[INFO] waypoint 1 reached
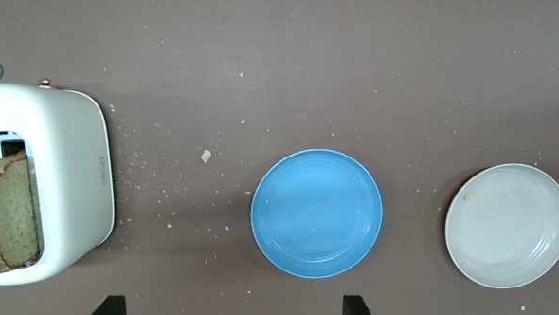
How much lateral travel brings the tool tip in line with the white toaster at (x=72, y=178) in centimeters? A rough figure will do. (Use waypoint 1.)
20 centimeters left.
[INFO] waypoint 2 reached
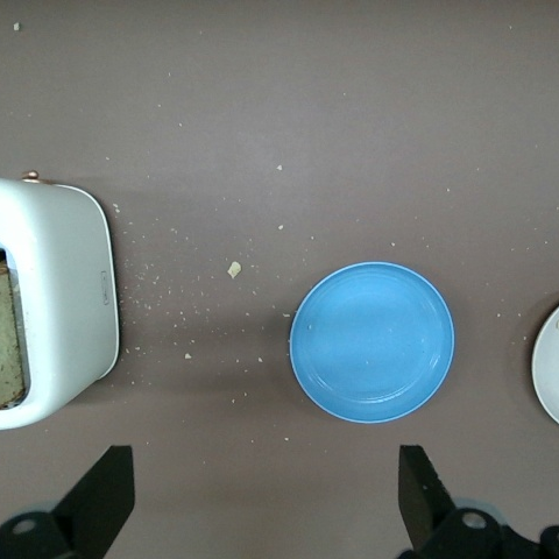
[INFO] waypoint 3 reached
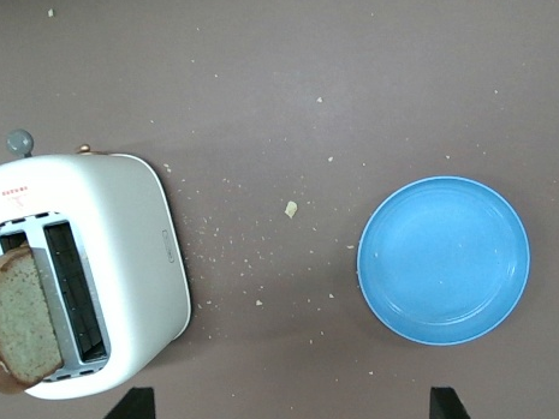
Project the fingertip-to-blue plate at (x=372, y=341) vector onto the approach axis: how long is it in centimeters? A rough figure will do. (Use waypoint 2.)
39 centimeters.
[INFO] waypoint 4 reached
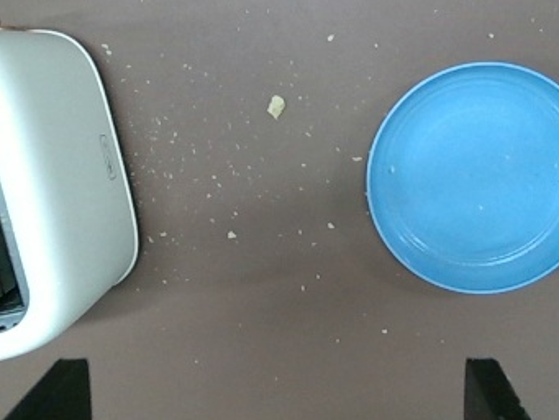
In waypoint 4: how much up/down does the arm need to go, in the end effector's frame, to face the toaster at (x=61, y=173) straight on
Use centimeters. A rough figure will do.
1 centimeter up.
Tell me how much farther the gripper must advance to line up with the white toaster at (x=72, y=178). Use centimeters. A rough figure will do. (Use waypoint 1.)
26 centimeters.
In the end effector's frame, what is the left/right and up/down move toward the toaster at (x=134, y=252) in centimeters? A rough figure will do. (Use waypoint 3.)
17 centimeters left, then 1 centimeter up.
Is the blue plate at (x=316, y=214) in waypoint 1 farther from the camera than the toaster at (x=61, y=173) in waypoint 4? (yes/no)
Yes.
